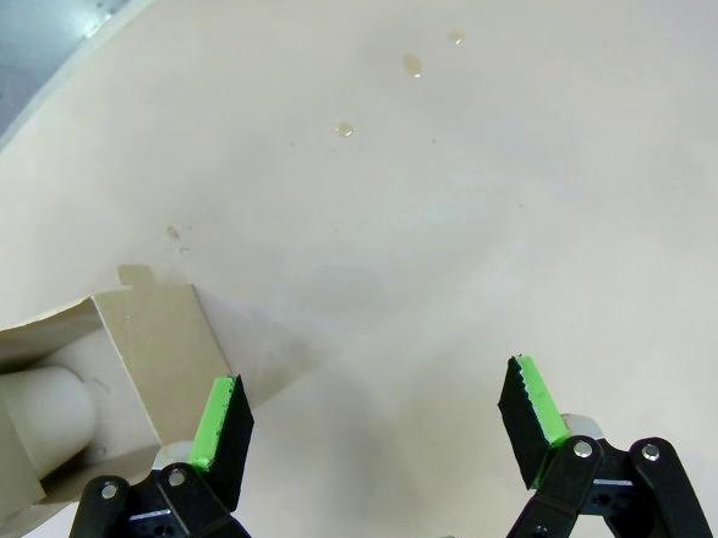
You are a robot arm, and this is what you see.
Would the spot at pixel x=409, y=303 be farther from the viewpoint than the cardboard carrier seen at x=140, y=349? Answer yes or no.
Yes
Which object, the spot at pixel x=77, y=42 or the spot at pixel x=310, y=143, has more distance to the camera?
The spot at pixel x=77, y=42
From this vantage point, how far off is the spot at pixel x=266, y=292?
0.243 m
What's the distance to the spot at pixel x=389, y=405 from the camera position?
0.232 m
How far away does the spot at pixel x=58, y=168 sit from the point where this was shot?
0.265 m
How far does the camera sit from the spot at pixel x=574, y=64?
0.228 m
